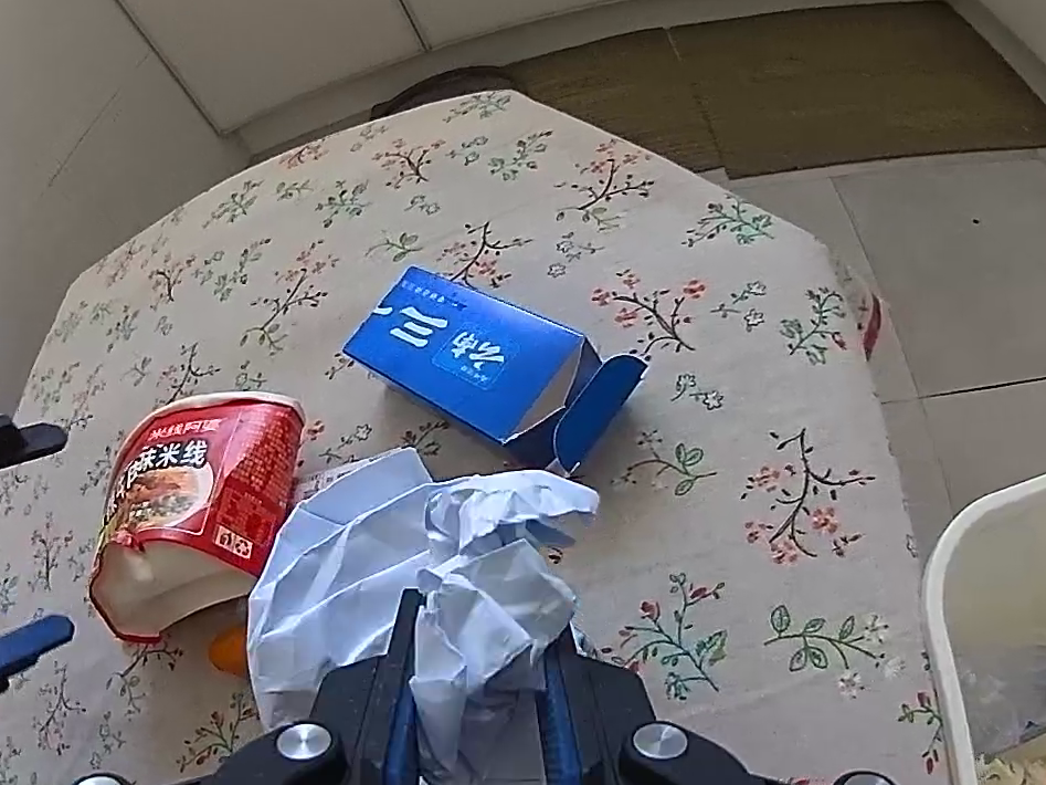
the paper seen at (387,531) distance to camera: 13.5 cm
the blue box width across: 5.5 cm
